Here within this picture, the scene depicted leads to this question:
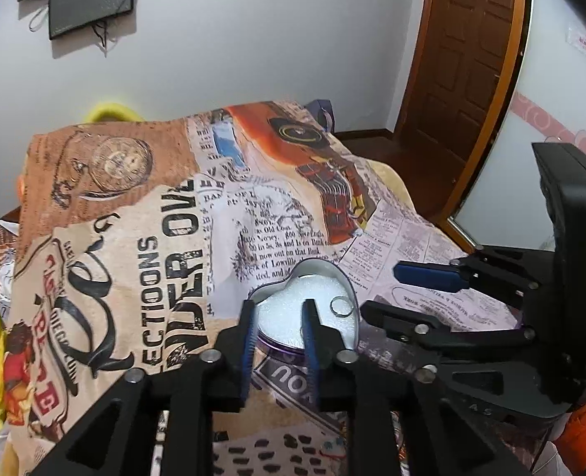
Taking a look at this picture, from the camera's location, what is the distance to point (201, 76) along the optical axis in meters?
1.026

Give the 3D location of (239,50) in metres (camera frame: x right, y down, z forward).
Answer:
(-0.261, -0.962, 1.021)

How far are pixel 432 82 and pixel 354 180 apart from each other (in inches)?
69.19

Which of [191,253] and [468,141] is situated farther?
[468,141]

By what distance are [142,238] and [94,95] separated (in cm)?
113.1

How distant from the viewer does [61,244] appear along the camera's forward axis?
0.252 metres

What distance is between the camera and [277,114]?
2.040 ft

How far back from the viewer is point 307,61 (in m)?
1.257

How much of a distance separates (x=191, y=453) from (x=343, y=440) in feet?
0.567

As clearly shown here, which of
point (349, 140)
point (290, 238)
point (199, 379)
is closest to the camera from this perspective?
point (199, 379)

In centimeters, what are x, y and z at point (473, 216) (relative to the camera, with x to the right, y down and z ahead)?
(91.4, -11.1, 104.4)

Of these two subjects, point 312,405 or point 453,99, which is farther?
point 453,99

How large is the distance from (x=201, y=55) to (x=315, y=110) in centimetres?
69.4

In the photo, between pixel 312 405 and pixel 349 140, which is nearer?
pixel 312 405

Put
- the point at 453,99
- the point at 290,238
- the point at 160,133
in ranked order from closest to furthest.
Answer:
1. the point at 290,238
2. the point at 160,133
3. the point at 453,99

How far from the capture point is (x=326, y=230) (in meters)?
0.315

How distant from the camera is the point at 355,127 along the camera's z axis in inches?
73.28

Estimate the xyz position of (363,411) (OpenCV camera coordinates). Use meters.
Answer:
(0.019, 0.044, 0.052)

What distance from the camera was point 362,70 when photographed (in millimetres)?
1486

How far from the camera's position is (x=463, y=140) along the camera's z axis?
1.422 metres

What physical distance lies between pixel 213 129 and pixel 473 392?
0.677 meters

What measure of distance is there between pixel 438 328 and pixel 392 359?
0.110 metres

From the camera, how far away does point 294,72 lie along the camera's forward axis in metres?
1.274
